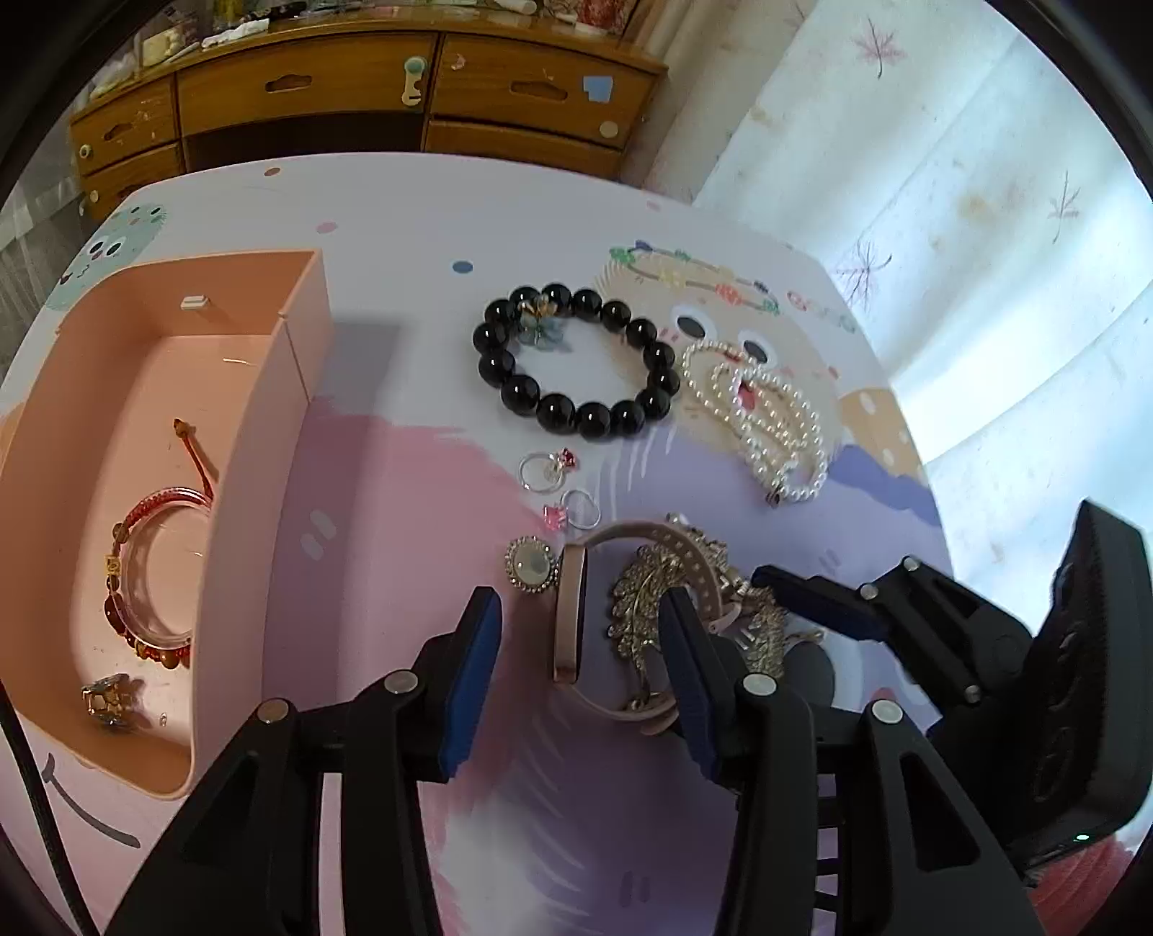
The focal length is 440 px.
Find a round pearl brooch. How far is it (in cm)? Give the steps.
Pixel: (532, 566)
Edge pixels: (533, 536), (533, 592)
Apparent size = 592 - 536 = 56 px
Actual size: about 2.0 cm
Distance = focal length * actual size / apparent size = 440 * 2.0 / 56 = 15.7 cm
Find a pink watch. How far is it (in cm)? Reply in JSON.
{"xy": [570, 620], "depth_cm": 13.7}
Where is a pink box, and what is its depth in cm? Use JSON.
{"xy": [253, 505], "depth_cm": 10.7}
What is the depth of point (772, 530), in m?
0.192
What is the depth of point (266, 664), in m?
0.111
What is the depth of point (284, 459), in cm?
13.2
